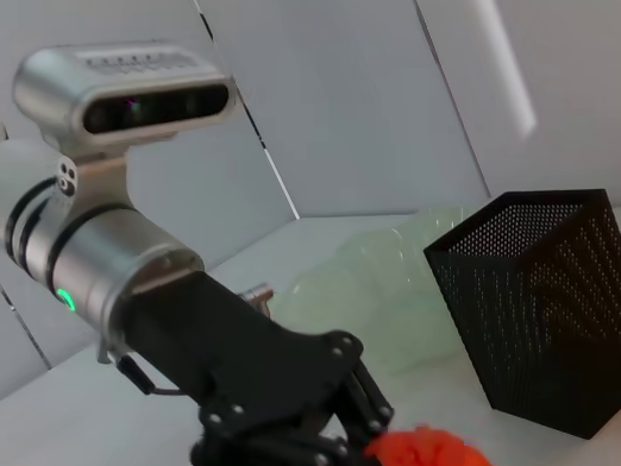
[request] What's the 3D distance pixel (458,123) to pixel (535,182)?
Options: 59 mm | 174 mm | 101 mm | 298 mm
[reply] 101 mm
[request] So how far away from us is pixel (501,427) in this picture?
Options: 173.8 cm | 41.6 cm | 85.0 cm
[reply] 41.6 cm
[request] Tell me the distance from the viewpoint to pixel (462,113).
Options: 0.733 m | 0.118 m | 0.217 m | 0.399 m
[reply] 0.733 m
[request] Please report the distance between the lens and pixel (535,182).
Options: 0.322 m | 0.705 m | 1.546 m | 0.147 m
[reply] 0.705 m
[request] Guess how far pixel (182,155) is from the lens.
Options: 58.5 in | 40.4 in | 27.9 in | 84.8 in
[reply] 40.4 in
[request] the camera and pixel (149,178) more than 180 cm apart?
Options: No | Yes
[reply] No
